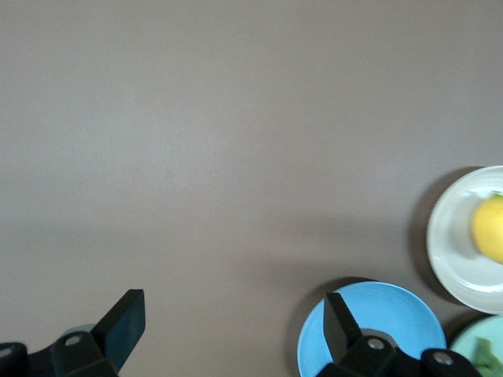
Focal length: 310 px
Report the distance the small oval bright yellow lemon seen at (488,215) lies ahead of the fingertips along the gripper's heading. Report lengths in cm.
around 23.5cm

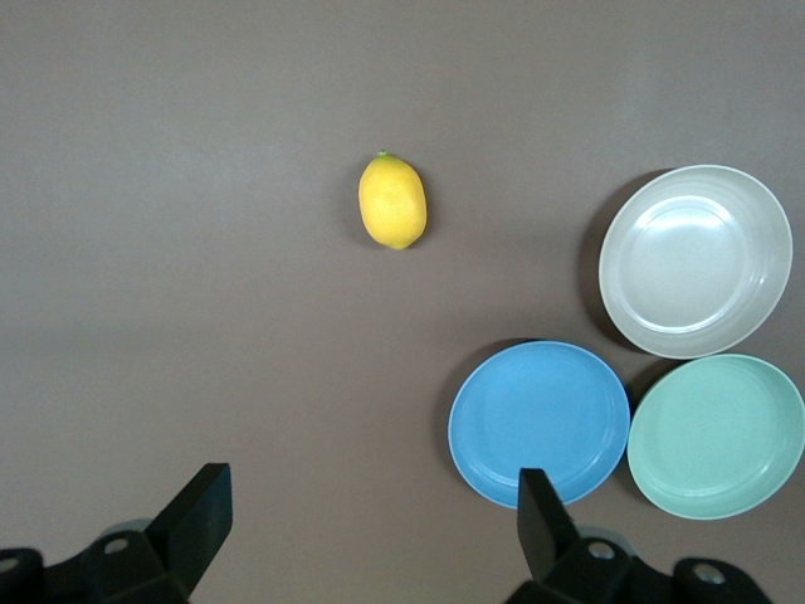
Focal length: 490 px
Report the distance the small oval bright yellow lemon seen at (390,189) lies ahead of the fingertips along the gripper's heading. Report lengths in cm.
around 28.7cm

